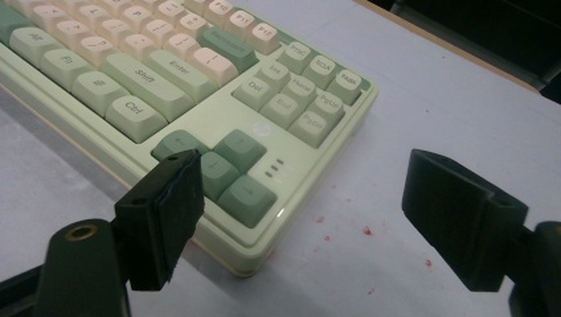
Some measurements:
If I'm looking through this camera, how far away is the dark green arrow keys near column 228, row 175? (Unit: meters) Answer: 0.125m
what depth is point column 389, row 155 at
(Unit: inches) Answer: 8.2in
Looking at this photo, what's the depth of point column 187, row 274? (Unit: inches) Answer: 4.8in
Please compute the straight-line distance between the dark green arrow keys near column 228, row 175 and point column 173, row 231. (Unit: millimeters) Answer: 52mm
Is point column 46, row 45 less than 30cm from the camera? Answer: Yes
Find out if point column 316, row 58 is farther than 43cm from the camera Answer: No
